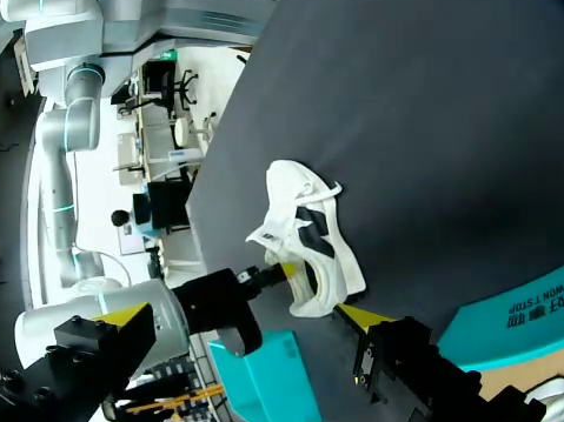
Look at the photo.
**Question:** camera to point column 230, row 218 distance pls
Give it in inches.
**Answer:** The distance from the camera to point column 230, row 218 is 30.9 inches.

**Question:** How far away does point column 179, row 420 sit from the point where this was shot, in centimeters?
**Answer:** Point column 179, row 420 lies at roughly 198.2 centimeters from the camera.

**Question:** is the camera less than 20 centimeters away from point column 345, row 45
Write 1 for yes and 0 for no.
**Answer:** 0

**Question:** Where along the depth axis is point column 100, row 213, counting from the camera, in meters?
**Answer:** Relative to the camera, point column 100, row 213 sits at a depth of 2.794 meters.

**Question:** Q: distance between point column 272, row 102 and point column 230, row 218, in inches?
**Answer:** Taking depth into account, point column 272, row 102 and point column 230, row 218 are 16.0 inches apart.

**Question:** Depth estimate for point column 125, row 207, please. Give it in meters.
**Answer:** Relative to the camera, point column 125, row 207 sits at a depth of 3.020 meters.

